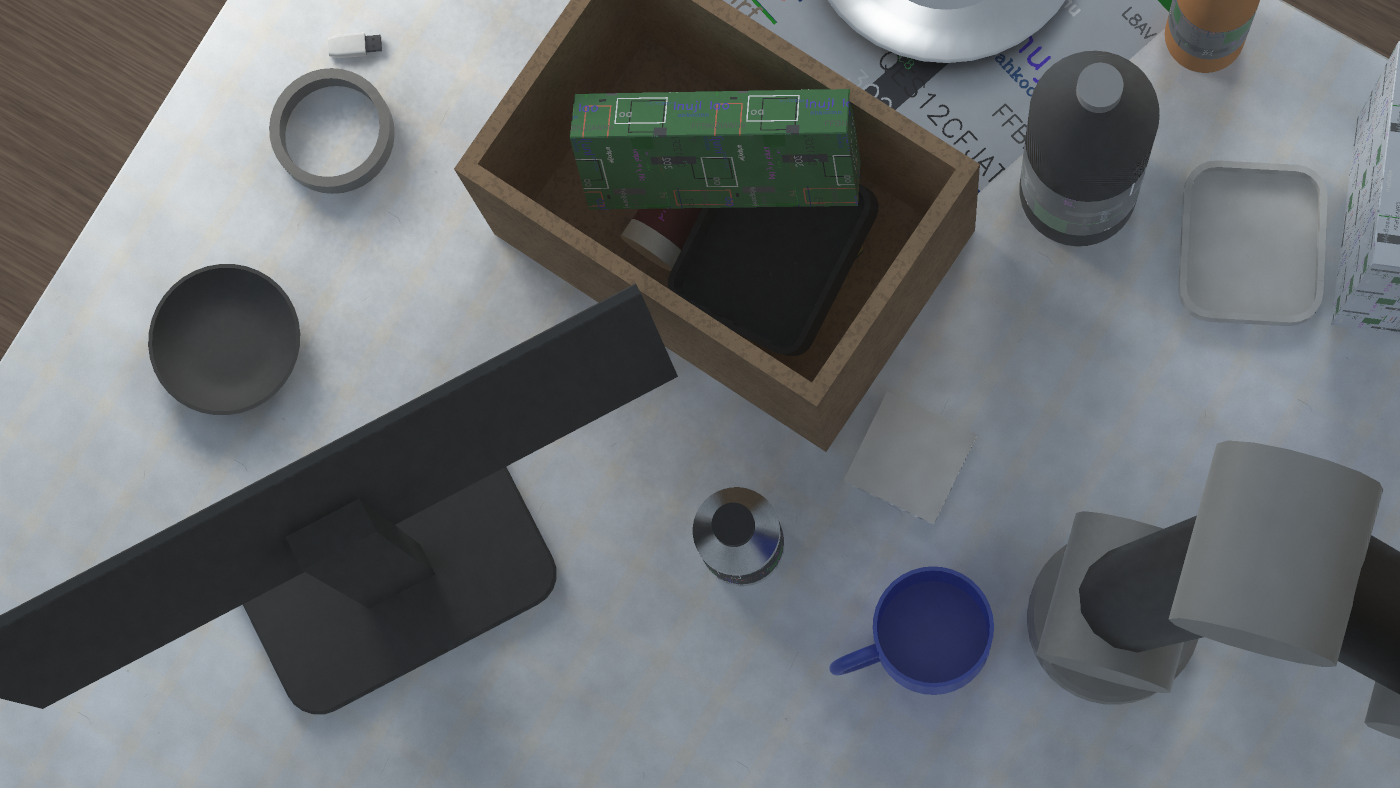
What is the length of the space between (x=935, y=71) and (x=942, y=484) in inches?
12.37

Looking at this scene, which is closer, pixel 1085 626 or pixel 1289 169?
pixel 1085 626

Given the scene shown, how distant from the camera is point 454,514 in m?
2.47

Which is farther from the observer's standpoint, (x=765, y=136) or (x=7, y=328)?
(x=7, y=328)

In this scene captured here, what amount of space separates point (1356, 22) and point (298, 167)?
1227 millimetres

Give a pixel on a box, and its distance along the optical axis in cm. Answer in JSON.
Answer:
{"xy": [716, 149], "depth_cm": 229.2}

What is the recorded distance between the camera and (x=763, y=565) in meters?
2.38

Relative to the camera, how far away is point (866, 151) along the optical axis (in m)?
2.40

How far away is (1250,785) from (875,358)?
16.18 inches

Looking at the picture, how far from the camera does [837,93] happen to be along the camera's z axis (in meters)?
2.28

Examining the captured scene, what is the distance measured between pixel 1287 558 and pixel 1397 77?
56.1cm

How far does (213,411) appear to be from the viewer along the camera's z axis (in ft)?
8.14

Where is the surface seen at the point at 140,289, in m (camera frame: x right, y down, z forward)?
(-0.423, -0.079, 2.523)

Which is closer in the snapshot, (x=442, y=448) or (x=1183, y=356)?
(x=442, y=448)

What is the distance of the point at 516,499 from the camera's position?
246.9 cm

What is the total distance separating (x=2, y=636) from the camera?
2069 mm

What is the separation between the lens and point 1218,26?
2.37 m

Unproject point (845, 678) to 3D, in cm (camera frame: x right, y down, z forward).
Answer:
(10.6, 20.8, 244.2)
